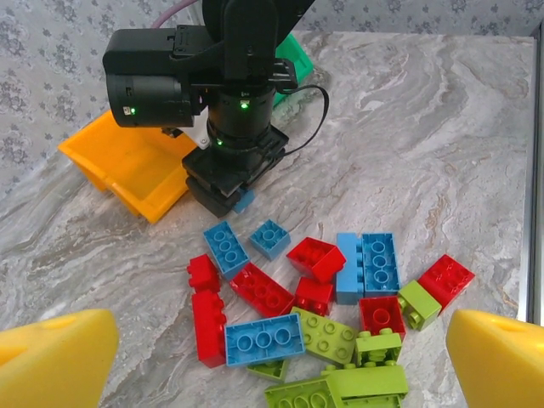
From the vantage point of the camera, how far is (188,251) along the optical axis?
39.9 cm

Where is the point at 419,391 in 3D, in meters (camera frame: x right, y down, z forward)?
(0.117, 0.152, 0.268)

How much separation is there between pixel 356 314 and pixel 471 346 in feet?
0.81

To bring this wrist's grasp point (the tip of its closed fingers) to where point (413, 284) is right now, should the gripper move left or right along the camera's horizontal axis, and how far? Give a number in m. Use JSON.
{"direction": "right", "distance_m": 0.120}

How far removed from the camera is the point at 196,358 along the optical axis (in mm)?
317

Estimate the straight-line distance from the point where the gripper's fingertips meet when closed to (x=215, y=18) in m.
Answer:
0.20

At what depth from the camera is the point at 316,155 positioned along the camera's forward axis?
0.46 metres

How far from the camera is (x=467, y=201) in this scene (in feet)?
1.22

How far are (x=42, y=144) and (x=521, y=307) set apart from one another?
0.73 metres

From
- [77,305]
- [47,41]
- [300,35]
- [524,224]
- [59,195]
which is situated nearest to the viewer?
[524,224]

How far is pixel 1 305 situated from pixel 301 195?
0.39 meters

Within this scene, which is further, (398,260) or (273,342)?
(398,260)

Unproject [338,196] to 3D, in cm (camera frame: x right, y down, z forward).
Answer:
(7.6, -0.9, 40.8)

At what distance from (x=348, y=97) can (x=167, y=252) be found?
14.12 inches

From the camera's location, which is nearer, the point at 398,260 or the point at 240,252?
the point at 398,260

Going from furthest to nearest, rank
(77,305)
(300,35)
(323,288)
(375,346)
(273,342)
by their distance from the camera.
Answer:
(300,35), (77,305), (323,288), (273,342), (375,346)

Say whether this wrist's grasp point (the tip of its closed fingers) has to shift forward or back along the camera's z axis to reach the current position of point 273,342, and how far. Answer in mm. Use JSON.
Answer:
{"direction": "forward", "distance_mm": 182}

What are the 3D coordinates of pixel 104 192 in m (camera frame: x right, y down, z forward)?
(-0.255, -0.018, 0.494)

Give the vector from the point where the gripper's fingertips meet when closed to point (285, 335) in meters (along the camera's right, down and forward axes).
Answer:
(0.006, 0.074, 0.183)

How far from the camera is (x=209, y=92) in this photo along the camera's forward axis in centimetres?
26.3

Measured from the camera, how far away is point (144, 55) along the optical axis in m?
0.23

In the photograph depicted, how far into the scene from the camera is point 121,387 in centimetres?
31.3

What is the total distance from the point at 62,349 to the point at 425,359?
0.951 feet

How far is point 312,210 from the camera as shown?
0.40 m

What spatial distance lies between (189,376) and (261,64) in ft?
0.91

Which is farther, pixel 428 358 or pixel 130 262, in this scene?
pixel 130 262

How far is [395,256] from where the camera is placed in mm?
320
